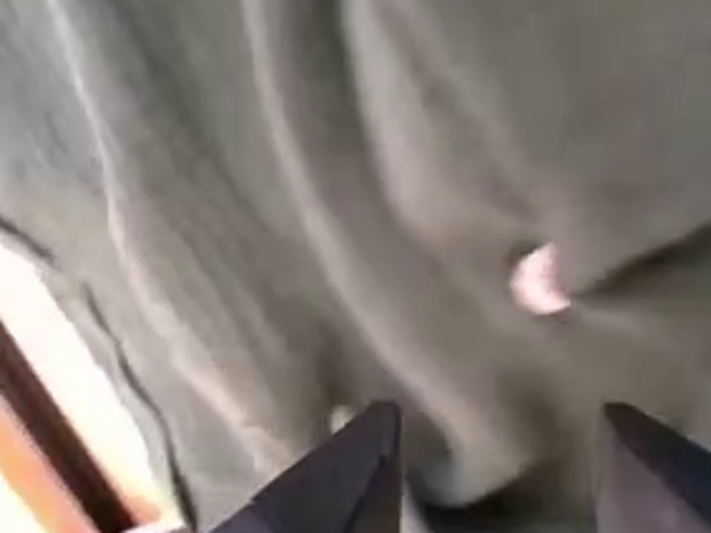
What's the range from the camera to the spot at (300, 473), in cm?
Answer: 8.3 centimetres
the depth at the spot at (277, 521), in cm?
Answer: 7.2 centimetres
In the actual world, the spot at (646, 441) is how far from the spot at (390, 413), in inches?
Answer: 1.2 inches
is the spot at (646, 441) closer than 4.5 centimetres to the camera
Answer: no
